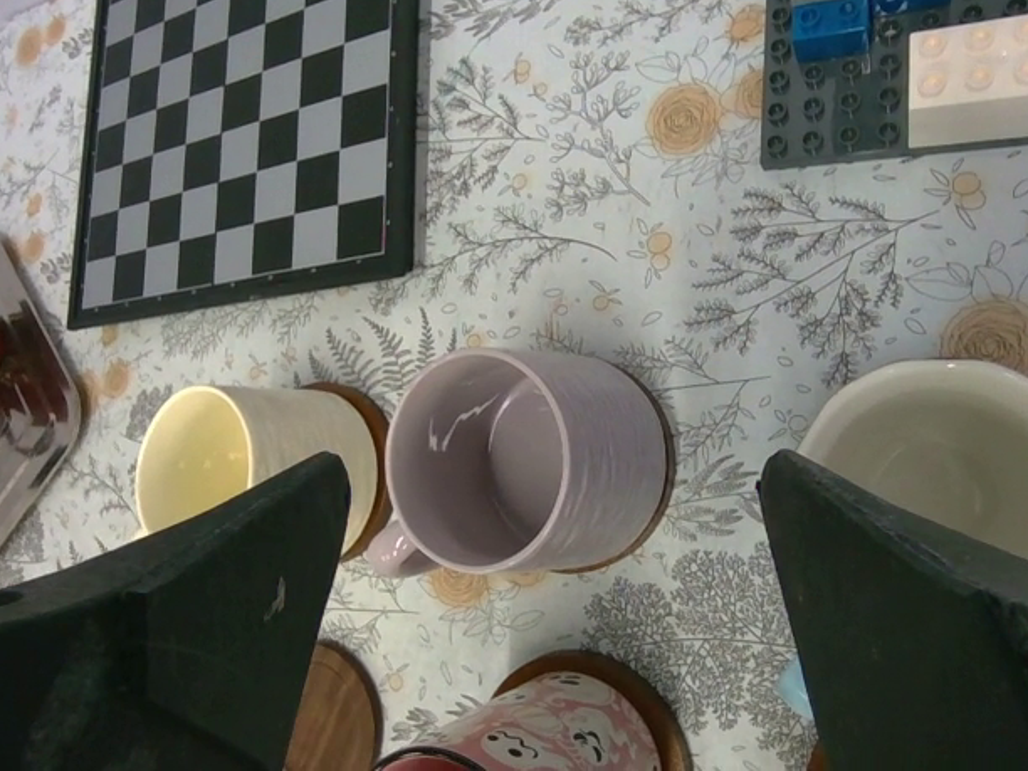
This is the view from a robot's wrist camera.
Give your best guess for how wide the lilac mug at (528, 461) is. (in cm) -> 8.3
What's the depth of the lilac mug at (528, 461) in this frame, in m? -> 0.382
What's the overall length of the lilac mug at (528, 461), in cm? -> 12.3
